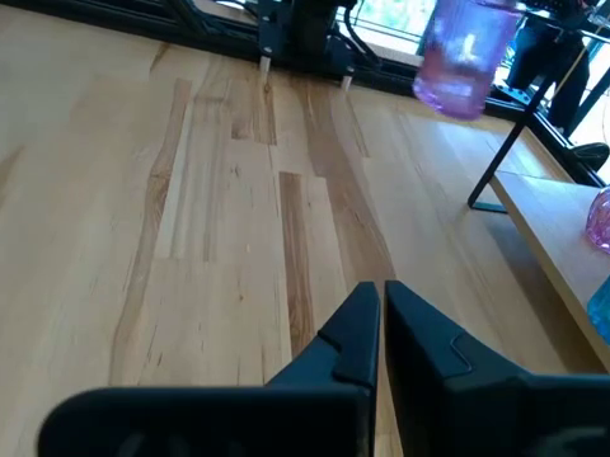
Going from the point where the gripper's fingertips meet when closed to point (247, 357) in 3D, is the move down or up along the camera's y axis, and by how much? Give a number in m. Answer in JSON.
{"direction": "down", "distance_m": 0.056}

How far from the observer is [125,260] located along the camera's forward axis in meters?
0.27

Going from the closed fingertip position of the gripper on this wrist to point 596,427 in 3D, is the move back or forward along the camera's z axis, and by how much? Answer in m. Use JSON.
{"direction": "back", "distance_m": 0.075}

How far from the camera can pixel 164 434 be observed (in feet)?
0.12

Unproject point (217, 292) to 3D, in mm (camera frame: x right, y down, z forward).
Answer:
(-55, 41, 272)

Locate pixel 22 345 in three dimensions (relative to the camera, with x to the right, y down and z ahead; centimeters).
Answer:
(-14.3, 6.0, 22.1)

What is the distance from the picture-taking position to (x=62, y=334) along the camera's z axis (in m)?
0.23

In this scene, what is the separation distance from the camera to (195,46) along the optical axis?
1.687ft

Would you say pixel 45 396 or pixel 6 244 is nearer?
pixel 45 396

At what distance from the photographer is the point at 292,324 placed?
26.7 centimetres

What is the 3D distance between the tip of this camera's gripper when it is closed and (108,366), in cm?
17.6

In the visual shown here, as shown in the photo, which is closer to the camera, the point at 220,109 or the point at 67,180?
the point at 67,180

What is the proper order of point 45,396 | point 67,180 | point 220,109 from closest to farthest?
point 45,396, point 67,180, point 220,109

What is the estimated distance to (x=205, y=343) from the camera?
0.801 feet

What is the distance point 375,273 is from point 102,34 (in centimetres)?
41.3

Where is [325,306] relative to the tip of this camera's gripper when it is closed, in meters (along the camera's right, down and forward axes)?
(-0.005, 0.035, 0.176)

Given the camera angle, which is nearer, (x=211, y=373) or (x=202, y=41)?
(x=211, y=373)

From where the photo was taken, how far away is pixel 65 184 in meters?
0.31

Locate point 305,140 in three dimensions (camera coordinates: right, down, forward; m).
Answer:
(0.002, -0.092, 0.432)

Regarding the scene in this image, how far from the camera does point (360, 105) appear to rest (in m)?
0.52

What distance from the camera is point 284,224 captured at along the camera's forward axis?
333 mm

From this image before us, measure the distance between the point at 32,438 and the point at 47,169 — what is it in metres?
0.19

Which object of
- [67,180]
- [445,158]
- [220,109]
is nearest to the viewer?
[67,180]

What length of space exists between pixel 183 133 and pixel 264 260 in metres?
0.16

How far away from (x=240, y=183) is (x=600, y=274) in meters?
0.31

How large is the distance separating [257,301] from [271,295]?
11 millimetres

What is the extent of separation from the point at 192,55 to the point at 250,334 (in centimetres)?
37.9
